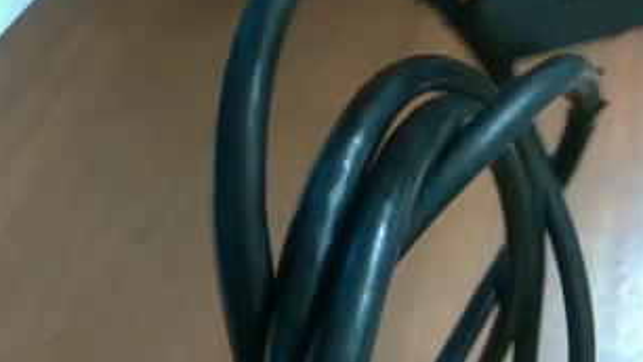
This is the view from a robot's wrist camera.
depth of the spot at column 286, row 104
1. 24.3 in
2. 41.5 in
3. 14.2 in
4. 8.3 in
1. 24.3 in
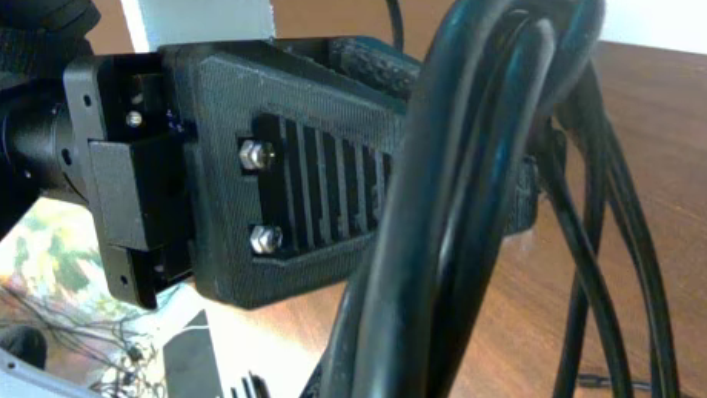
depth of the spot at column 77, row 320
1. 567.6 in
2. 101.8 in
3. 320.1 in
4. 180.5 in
2. 101.8 in
